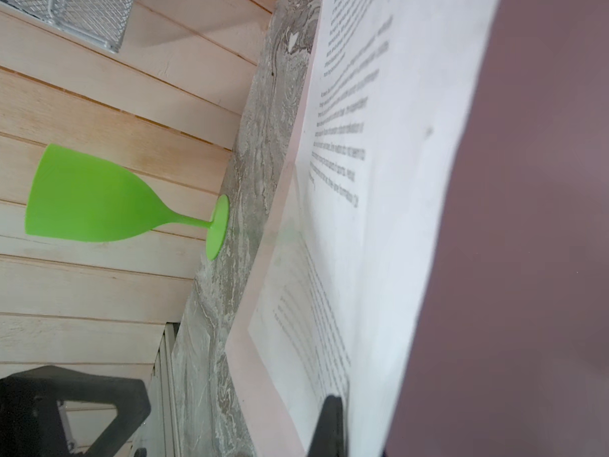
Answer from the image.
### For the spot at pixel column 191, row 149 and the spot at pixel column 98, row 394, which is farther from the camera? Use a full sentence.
Between the spot at pixel column 191, row 149 and the spot at pixel column 98, row 394, the object deeper in the scene is the spot at pixel column 191, row 149.

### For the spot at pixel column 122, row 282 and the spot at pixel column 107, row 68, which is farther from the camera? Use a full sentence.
Between the spot at pixel column 122, row 282 and the spot at pixel column 107, row 68, the object deeper in the scene is the spot at pixel column 122, row 282.

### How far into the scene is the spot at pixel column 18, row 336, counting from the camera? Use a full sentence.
Looking through the camera, the spot at pixel column 18, row 336 is about 19.2 inches away.

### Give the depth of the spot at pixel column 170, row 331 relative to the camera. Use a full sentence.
In this image, the depth of the spot at pixel column 170, row 331 is roughly 21.3 inches.

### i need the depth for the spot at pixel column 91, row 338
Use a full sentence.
The image puts the spot at pixel column 91, row 338 at a depth of 20.7 inches.

